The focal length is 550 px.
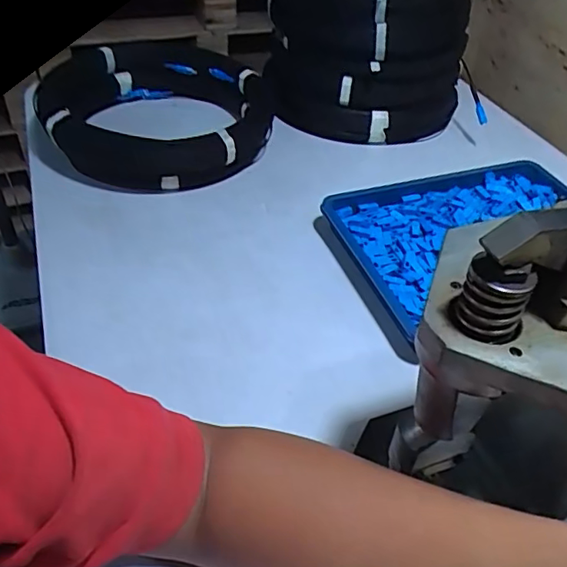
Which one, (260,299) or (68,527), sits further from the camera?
(260,299)

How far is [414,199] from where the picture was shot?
0.675 metres

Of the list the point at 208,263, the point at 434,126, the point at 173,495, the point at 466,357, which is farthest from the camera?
the point at 434,126

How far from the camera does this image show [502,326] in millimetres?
259

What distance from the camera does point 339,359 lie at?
524 mm

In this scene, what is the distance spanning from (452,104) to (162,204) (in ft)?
1.531

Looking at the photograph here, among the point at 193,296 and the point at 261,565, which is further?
the point at 193,296

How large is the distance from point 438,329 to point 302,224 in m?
0.429

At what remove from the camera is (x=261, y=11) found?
51.71 inches

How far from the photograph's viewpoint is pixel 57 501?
0.263m

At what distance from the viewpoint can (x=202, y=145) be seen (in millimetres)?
655

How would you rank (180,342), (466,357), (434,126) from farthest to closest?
(434,126)
(180,342)
(466,357)

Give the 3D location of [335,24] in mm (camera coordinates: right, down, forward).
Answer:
(65, -326, 696)

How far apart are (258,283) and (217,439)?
251mm

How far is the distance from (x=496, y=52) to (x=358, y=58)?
0.442 metres

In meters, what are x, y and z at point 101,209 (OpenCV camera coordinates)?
(-0.218, -0.089, 0.663)

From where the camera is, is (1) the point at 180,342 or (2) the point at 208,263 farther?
(2) the point at 208,263

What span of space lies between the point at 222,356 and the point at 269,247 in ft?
0.540

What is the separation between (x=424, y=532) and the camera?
0.273m

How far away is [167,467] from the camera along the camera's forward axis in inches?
12.32

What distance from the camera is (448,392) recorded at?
0.921 ft

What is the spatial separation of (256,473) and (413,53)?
0.596 meters

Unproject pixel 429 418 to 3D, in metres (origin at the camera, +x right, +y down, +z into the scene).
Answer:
(0.085, 0.079, 0.323)
